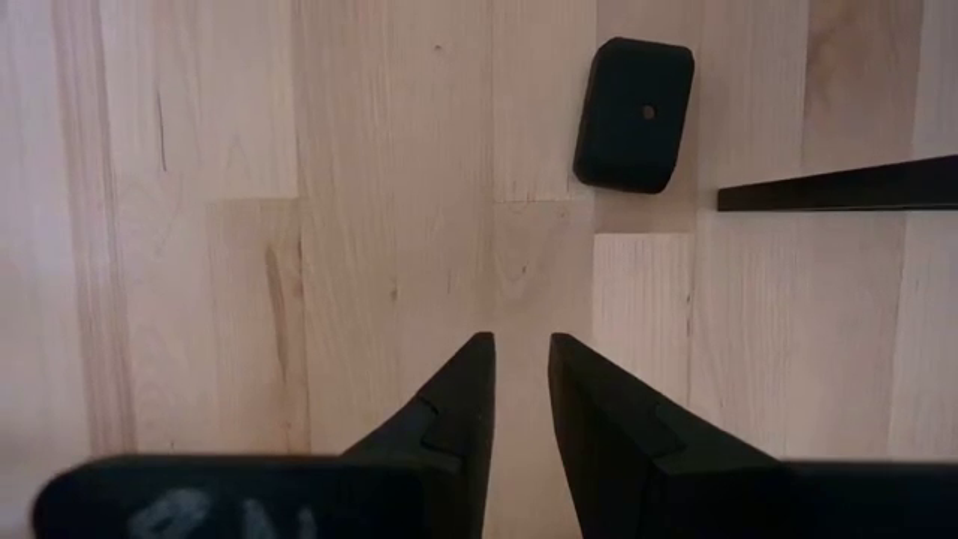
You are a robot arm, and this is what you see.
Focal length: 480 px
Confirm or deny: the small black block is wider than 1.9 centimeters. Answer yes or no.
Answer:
yes
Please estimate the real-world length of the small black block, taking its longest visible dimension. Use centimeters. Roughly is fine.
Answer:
approx. 6 centimeters
